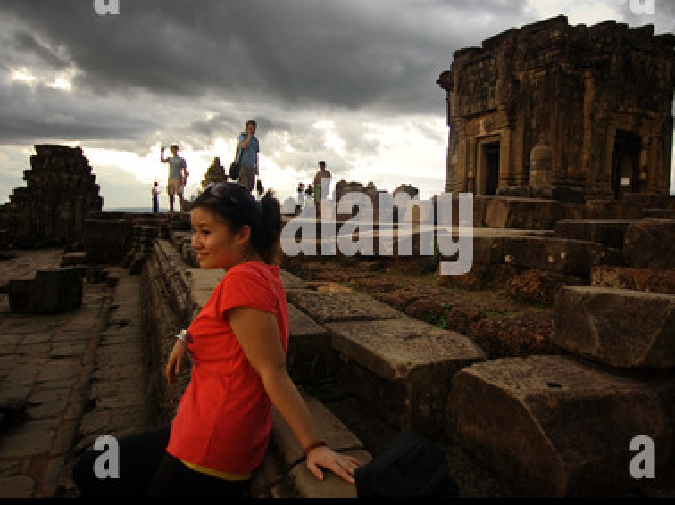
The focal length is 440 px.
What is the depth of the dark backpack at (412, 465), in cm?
118.8
